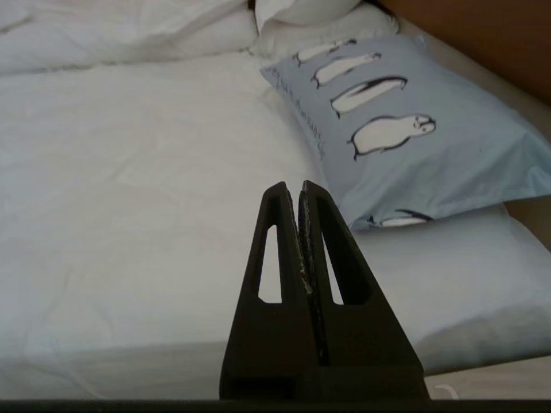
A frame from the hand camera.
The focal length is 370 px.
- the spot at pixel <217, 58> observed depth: 45 inches
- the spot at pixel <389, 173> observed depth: 19 inches
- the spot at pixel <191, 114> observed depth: 34 inches
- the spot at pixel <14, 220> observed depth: 23 inches
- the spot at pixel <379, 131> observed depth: 20 inches
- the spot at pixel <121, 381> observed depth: 19 inches
